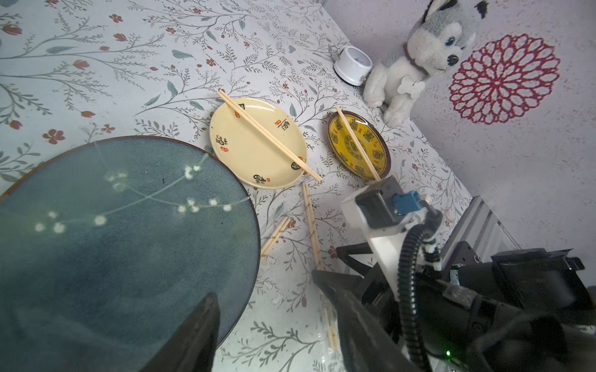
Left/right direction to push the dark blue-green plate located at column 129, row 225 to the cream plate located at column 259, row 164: right.
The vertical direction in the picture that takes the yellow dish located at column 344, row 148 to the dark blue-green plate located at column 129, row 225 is down.
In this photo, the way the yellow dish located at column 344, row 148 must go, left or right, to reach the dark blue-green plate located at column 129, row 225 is left.
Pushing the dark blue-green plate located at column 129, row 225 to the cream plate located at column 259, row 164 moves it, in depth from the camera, farther
